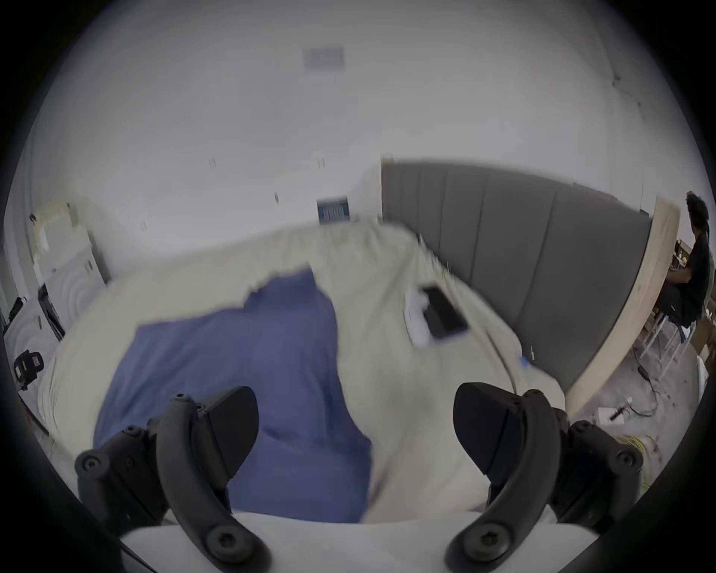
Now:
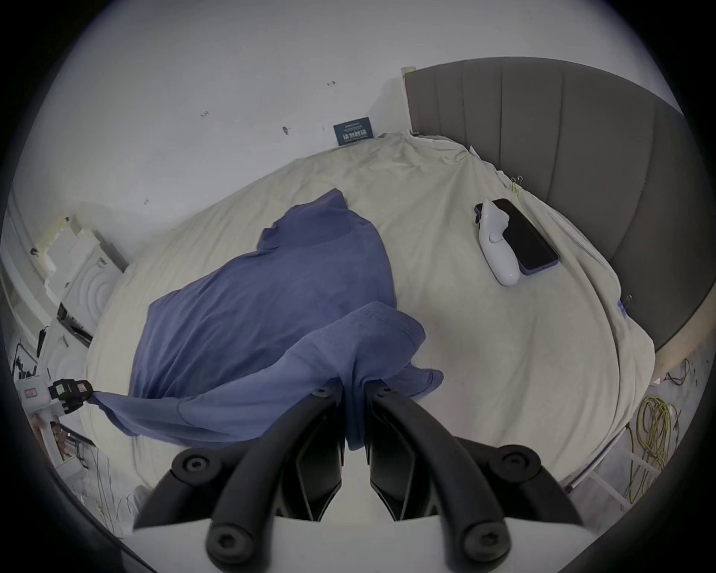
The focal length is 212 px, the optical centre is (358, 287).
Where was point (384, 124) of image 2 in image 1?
[360, 205]
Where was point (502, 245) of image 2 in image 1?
[418, 321]
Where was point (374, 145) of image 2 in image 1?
[347, 228]
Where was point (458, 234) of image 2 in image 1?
[391, 311]
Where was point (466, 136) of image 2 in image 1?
[418, 225]
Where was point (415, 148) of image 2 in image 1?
[377, 235]
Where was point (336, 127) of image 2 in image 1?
[319, 201]
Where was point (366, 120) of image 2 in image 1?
[345, 199]
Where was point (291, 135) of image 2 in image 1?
[280, 203]
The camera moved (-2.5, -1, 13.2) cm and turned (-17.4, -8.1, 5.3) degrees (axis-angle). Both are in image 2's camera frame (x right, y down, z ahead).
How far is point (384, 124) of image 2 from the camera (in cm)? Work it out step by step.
Match in image 1: (360, 205)
Lens distortion: too large to triangulate
Estimated depth ≈ 83.7 cm
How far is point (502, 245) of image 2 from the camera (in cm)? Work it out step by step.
Match in image 1: (418, 321)
Lens distortion: too large to triangulate
Estimated depth ≈ 24.5 cm
